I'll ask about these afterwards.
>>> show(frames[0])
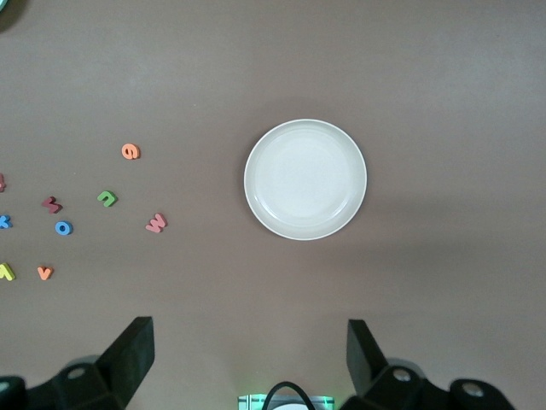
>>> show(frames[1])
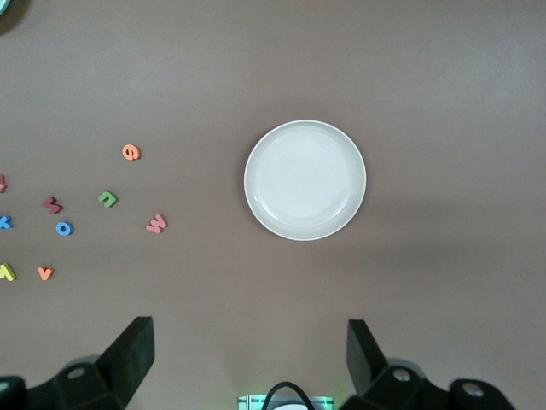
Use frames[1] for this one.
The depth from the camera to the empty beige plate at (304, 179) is 55.7 centimeters.
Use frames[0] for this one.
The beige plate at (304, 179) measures 20.0 centimeters across.
